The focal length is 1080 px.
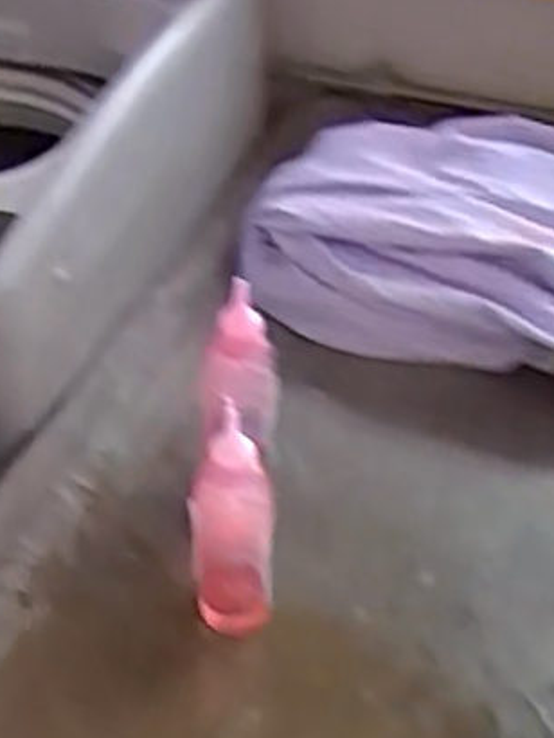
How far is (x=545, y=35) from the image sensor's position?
1006 millimetres

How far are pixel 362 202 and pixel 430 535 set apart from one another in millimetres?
268

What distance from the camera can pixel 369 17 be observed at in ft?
3.549

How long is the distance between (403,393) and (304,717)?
0.309 meters

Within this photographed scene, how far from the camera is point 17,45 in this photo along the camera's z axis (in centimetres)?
104.9

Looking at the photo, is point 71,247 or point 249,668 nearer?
point 249,668

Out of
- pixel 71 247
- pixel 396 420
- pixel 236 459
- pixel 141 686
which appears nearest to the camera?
pixel 236 459

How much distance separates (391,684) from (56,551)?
9.66 inches

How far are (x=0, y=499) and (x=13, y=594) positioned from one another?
72 millimetres

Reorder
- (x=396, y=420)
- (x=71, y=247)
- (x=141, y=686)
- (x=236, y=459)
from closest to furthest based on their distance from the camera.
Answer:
(x=236, y=459)
(x=141, y=686)
(x=71, y=247)
(x=396, y=420)

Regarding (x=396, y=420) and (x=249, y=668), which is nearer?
(x=249, y=668)

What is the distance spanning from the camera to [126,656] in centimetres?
69.3

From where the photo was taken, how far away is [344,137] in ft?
3.125

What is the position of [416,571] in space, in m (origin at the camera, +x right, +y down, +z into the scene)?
(0.094, 0.138, 0.744)

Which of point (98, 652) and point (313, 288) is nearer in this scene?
point (98, 652)

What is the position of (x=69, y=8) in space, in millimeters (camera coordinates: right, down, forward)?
(-188, -321, 996)

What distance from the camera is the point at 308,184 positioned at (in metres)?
0.915

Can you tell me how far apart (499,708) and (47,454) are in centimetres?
34.8

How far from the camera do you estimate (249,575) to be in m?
0.710

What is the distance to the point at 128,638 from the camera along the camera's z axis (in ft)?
2.302

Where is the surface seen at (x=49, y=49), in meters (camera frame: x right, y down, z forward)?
(-0.214, -0.297, 1.034)

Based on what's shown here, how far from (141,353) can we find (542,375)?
31.3 centimetres

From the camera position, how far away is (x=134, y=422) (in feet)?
2.783
